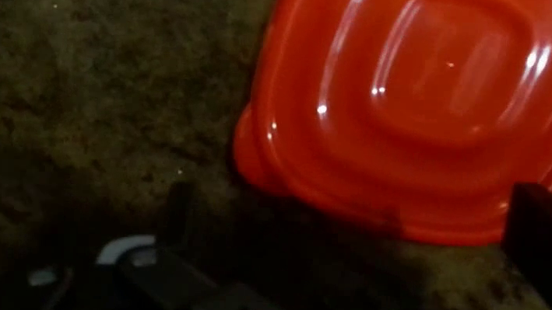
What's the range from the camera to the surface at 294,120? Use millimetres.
238 mm
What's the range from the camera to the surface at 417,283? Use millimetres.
291 mm
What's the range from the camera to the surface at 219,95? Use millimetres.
258 mm
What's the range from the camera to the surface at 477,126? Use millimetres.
255 mm
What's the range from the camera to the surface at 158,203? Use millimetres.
272 mm
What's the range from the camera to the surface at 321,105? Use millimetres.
239 mm
